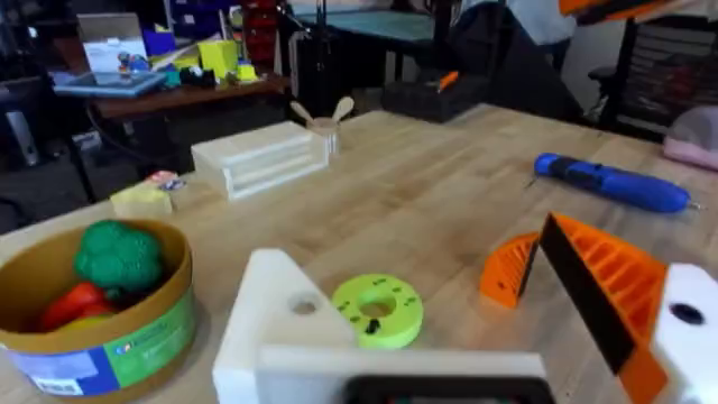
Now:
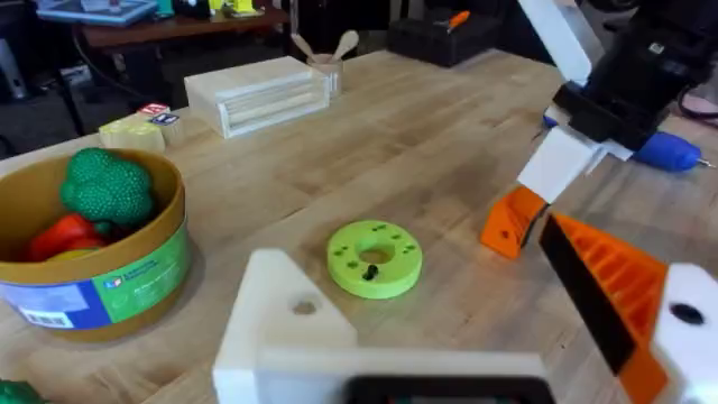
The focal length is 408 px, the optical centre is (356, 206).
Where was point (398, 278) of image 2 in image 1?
[400, 331]
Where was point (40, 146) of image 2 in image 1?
[50, 211]
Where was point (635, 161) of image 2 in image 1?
[626, 204]
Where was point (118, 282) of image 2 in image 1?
[127, 347]
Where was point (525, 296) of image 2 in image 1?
[526, 346]
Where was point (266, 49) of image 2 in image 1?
[269, 109]
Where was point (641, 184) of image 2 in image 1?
[635, 227]
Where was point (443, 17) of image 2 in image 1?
[435, 76]
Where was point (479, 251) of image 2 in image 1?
[478, 303]
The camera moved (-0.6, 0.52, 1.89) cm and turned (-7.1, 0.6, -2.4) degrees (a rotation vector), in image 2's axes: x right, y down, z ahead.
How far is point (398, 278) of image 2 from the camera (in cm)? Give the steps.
In image 1: (400, 331)
Lens distortion: small
Corrected for the turn = (400, 331) rotated by (7.1, -0.6, 2.4) degrees = (390, 279)
Disparity in x = 390 - 398 = -8 px, too small to triangulate
Depth ≈ 36.1 cm
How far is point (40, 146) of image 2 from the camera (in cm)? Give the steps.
In image 1: (50, 211)
Lens distortion: small
Corrected for the turn = (50, 211) rotated by (7.1, -0.6, 2.4) degrees = (42, 147)
Disparity in x = 42 - 40 = 2 px, too small to triangulate
Depth ≈ 217.7 cm
